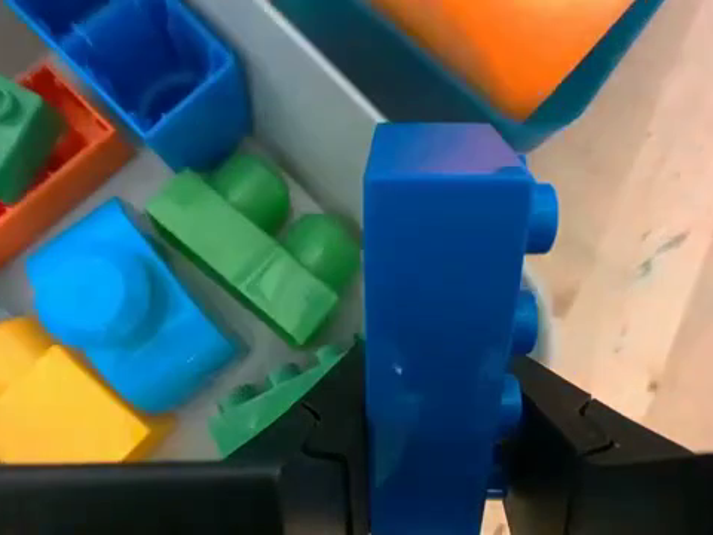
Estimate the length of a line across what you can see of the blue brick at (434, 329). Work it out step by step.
Physical size ~ 1.9 cm
Edge pixels: (366, 329), (513, 329)
Size in pixels = 513 - 366 = 147 px
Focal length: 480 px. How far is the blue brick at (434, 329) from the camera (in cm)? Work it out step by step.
Distance = focal length * physical size / size in pixels = 480 * 1.9 / 147 = 6.2 cm
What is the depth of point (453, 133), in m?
0.08
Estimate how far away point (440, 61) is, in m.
0.12
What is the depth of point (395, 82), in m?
0.14
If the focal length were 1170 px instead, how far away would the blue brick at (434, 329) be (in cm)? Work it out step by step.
Distance = focal length * physical size / size in pixels = 1170 * 1.9 / 147 = 15.1 cm
